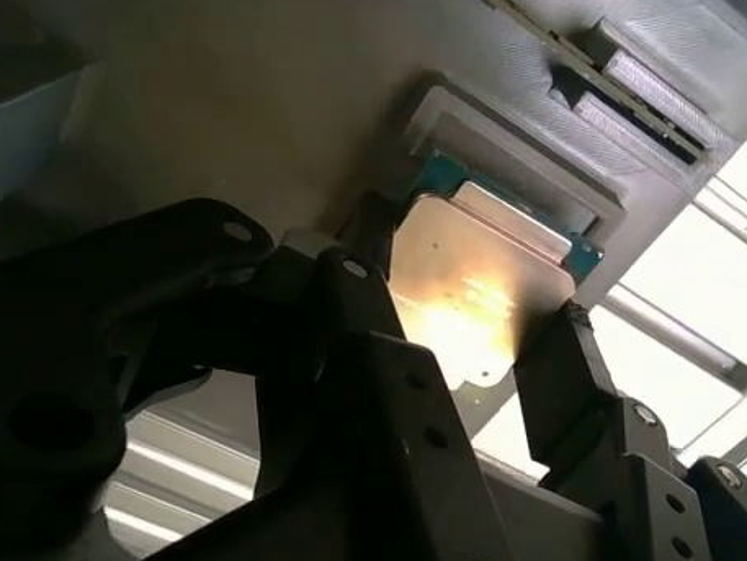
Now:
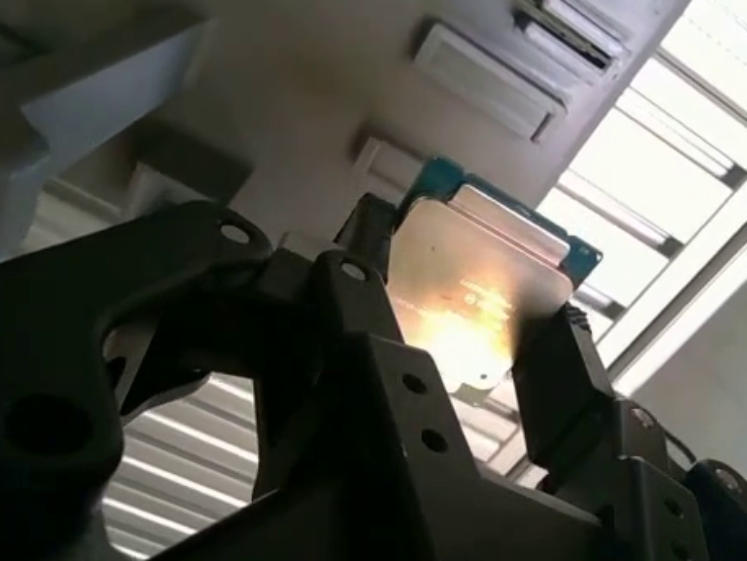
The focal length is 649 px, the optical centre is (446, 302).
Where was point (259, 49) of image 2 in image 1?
[168, 112]
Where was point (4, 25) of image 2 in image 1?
out of view
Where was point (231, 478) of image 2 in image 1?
out of view
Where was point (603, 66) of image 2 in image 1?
[694, 161]
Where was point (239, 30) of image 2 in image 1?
[138, 83]
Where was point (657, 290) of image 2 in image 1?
[723, 429]
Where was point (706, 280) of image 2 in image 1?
out of view
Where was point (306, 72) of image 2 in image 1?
[240, 146]
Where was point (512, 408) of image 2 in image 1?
hidden
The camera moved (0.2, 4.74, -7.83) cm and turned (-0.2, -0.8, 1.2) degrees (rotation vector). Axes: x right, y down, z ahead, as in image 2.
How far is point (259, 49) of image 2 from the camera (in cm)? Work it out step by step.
Match in image 1: (168, 112)
Lens distortion: small
Without the rotation = (168, 112) rotated by (0.2, 0.8, -1.2) degrees = (174, 116)
Disparity in x = 174 - 259 = -85 px
Pixels from centre = 174 - 446 = -272 px
Depth = (focal length × move right - pixels from centre × move ahead) / disparity = (649 × 0.2 - (-272) × (-7.83)) / (-85) = (129.8 - 2129.76) / (-85) = -1999.96 / (-85) = 23.5 cm
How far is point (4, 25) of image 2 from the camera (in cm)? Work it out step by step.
Match in image 1: out of view, so can't triangulate
Depth by eye ≈ 23.4 cm
